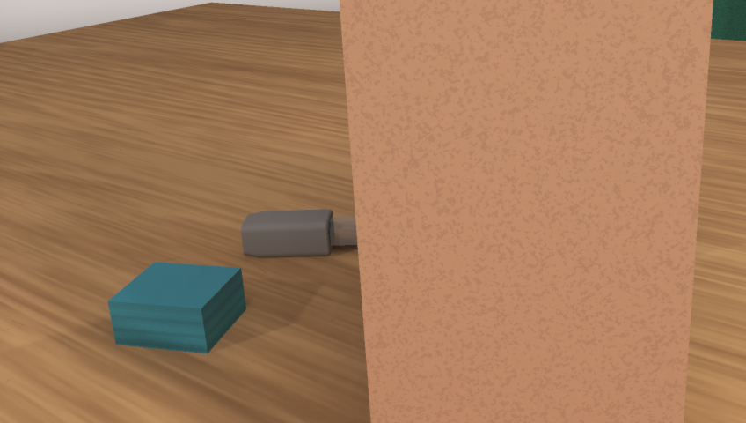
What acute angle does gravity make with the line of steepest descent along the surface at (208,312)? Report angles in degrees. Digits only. 0
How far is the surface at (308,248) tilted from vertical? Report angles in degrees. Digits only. 1
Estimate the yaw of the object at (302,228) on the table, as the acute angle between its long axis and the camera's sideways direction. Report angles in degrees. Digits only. 4
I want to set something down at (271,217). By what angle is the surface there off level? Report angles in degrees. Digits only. 0
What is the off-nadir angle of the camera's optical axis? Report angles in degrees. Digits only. 69
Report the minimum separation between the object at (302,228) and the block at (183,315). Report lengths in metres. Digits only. 0.04
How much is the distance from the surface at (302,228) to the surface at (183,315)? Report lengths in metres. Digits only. 0.08
